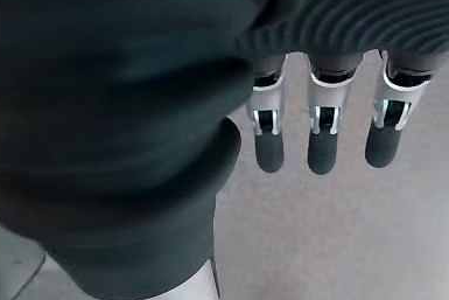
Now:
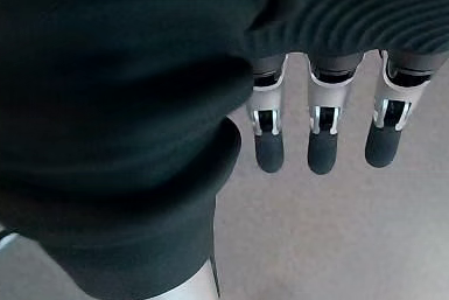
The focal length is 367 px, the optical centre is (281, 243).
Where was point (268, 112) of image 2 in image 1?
on the gripper
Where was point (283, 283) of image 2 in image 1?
[307, 269]
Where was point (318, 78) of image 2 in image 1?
on the gripper
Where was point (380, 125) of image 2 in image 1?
on the gripper
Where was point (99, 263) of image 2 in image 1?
on the gripper
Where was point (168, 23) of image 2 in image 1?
on the gripper
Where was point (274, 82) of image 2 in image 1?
on the gripper
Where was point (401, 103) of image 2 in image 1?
on the gripper
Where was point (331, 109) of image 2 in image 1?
on the gripper
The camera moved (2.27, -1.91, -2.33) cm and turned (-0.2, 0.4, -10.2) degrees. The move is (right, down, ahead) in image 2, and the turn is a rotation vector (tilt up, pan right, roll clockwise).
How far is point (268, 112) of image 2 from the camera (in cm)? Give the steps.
Same point in image 1: it moves with the camera, so can't triangulate
Estimated depth: about 15.7 cm
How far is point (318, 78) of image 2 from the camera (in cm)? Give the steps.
Same point in image 1: it moves with the camera, so can't triangulate
Estimated depth: about 15.5 cm
